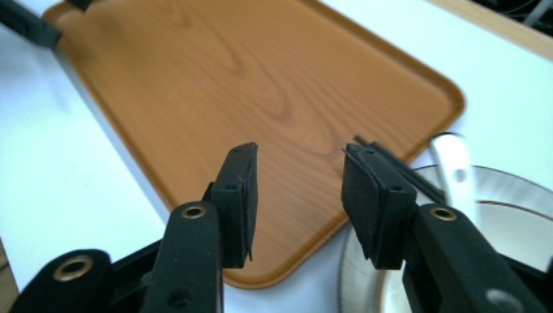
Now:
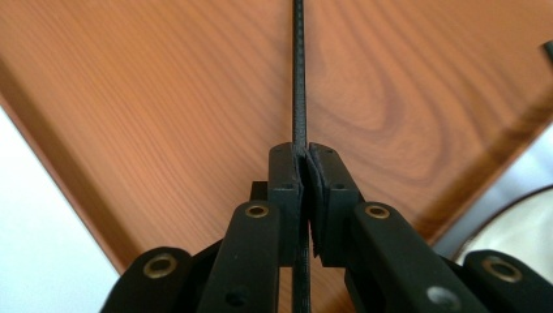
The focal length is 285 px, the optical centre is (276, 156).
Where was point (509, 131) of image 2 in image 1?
[410, 152]
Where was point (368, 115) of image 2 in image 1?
[322, 146]
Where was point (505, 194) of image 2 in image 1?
hidden
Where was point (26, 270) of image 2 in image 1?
[119, 232]
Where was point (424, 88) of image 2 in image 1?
[355, 131]
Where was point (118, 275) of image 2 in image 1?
hidden
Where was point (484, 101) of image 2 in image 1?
[393, 137]
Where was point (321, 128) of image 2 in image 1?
[295, 155]
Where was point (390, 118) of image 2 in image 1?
[335, 147]
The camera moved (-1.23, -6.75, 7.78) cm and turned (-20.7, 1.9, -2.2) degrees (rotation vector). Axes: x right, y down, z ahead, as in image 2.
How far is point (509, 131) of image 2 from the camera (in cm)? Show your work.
Match in image 1: (410, 152)
Lens distortion: small
Without the rotation = (410, 152) rotated by (20.7, -1.9, 2.2) degrees = (410, 50)
Disparity in x = 410 - 509 = -99 px
Pixels from centre = 410 - 276 = 134 px
Depth = (focal length · move right - pixels from centre · move ahead) / disparity = (285 · (-1.23) - 134 · 7.78) / (-99) = (-350.55 - 1042.52) / (-99) = -1393.07 / (-99) = 14.1 cm
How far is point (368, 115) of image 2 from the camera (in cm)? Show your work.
Match in image 1: (322, 146)
Lens distortion: small
Without the rotation = (322, 146) rotated by (20.7, -1.9, 2.2) degrees = (318, 39)
Disparity in y = 39 - 115 = -76 px
Pixels from centre = 39 - 156 = -117 px
Depth = (focal length · move down - pixels from centre · move ahead) / disparity = (285 · (-6.75) - (-117) · 7.78) / (-76) = (-1923.75 - (-910.26)) / (-76) = -1013.49 / (-76) = 13.3 cm
